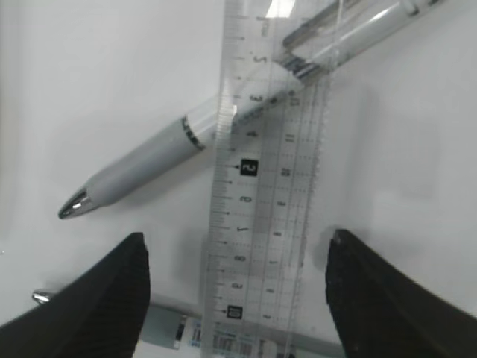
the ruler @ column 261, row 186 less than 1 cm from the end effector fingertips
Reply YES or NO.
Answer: NO
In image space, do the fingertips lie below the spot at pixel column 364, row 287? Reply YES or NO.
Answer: NO
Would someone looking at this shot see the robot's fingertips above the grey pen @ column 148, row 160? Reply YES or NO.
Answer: NO
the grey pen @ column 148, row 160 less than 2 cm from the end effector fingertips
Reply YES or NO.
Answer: NO
